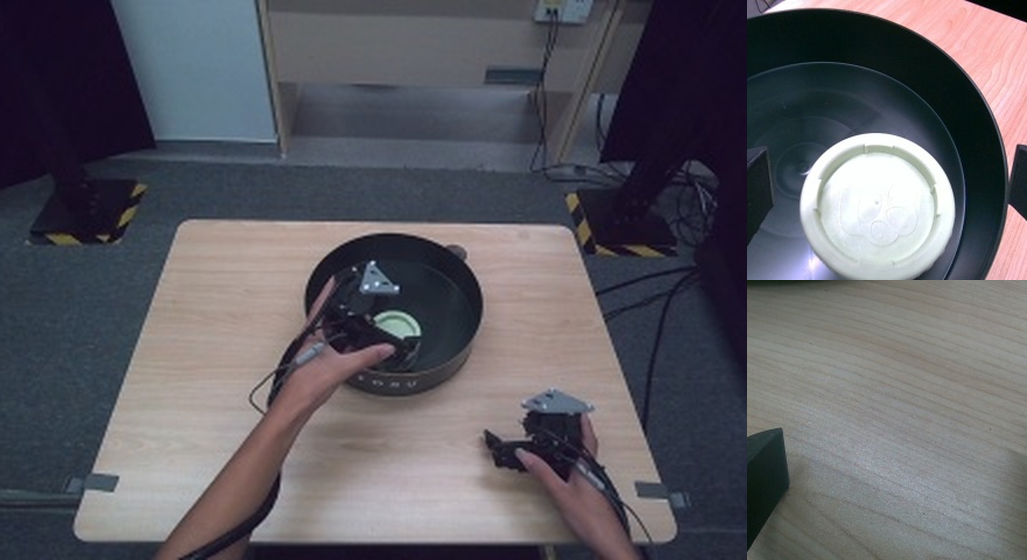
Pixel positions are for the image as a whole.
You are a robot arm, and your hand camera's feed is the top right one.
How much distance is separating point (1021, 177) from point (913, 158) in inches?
2.42

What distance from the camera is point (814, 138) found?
236mm

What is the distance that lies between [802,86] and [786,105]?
29 millimetres

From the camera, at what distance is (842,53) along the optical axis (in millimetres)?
276

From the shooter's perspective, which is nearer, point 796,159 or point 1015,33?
point 796,159

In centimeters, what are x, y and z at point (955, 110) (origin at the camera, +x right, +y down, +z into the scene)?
(5.7, -2.5, 22.2)

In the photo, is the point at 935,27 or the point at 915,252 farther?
the point at 935,27

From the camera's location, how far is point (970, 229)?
18.4 cm

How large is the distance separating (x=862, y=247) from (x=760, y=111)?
0.624 ft

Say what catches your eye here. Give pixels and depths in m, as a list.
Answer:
- pale green lid [878,205]: 0.137 m
- black pan [976,122]: 0.195 m

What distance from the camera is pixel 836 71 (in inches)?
11.04

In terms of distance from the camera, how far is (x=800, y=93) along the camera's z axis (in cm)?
26.3

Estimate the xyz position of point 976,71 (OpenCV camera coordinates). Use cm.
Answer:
(11.2, -8.6, 33.1)

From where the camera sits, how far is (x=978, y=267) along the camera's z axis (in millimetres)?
145

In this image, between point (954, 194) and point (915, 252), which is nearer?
point (915, 252)

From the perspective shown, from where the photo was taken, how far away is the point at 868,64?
278 mm

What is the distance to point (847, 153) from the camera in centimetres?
14.6

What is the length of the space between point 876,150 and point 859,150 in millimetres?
10
